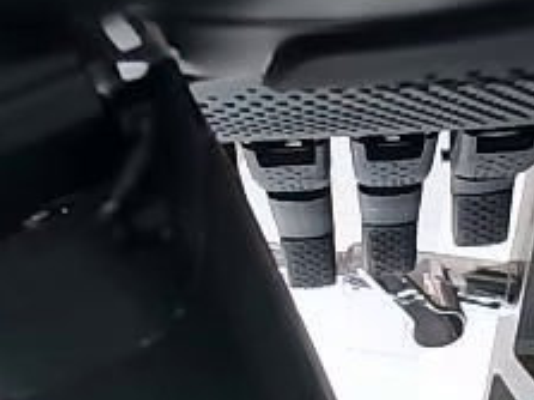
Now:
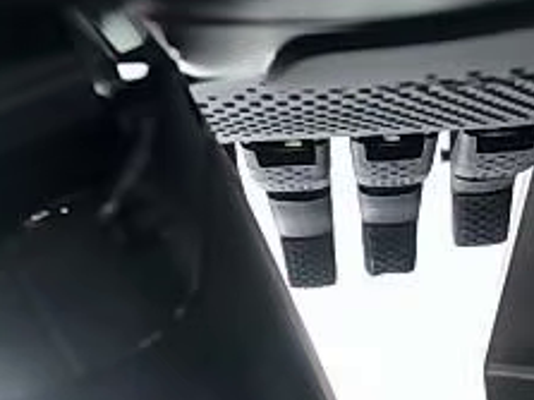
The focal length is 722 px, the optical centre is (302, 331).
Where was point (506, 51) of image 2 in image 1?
on the gripper
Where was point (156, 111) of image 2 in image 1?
on the gripper
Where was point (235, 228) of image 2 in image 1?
on the gripper
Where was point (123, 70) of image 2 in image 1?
on the gripper
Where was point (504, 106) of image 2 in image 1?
on the gripper
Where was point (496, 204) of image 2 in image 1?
on the gripper
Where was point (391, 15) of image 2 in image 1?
on the gripper
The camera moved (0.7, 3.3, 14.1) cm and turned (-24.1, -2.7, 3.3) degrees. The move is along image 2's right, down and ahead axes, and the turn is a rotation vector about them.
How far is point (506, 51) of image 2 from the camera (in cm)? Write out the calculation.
Same point in image 1: it moves with the camera, so can't triangulate
Estimated depth: about 6.2 cm
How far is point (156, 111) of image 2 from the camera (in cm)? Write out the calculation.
Same point in image 1: it moves with the camera, so can't triangulate
Estimated depth: about 6.1 cm
